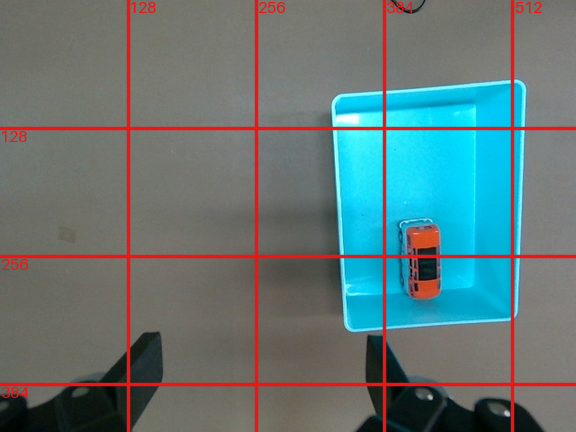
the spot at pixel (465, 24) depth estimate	51 cm
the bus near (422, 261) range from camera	51 cm
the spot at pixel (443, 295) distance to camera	55 cm
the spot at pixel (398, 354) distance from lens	59 cm
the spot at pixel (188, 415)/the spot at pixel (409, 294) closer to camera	the spot at pixel (409, 294)
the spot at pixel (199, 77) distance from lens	53 cm
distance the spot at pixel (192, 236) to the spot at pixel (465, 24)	53 cm
